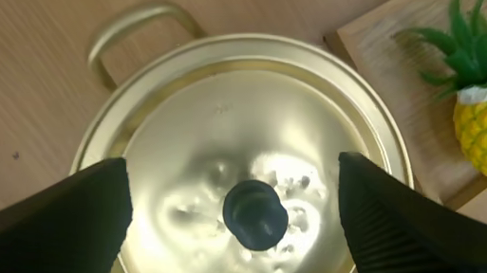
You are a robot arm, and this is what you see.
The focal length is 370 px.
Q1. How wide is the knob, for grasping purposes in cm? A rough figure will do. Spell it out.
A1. three centimetres

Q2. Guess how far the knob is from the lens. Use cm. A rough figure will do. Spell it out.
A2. fifteen centimetres

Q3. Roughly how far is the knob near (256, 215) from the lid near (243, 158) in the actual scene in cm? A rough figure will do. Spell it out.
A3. three centimetres

